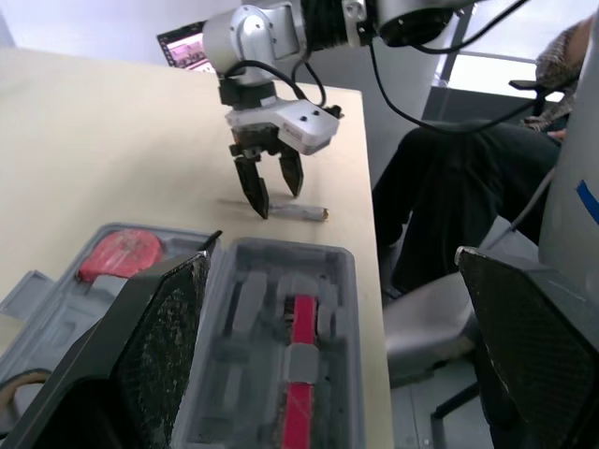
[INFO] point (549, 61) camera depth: 1031 mm
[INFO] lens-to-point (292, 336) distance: 275 mm
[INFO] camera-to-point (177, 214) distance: 386 mm
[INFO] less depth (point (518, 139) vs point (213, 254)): Point (213, 254)
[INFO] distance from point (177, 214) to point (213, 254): 84 mm
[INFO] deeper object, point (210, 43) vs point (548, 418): Point (210, 43)
